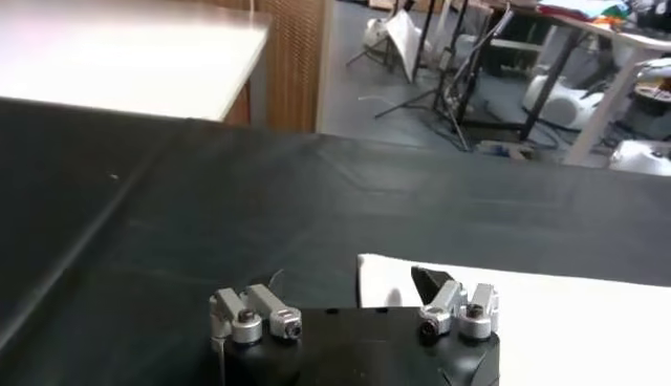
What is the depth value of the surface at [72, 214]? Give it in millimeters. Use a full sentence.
In this image, the depth of the surface at [72, 214] is roughly 252 mm.
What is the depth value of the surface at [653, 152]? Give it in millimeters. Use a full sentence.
In this image, the depth of the surface at [653, 152] is roughly 1740 mm.
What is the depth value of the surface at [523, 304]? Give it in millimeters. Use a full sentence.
In this image, the depth of the surface at [523, 304] is roughly 237 mm.
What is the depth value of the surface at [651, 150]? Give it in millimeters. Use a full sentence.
In this image, the depth of the surface at [651, 150] is roughly 1747 mm.
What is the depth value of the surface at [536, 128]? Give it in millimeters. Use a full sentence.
In this image, the depth of the surface at [536, 128] is roughly 2468 mm.
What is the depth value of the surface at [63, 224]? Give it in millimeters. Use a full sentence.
In this image, the depth of the surface at [63, 224] is roughly 243 mm.
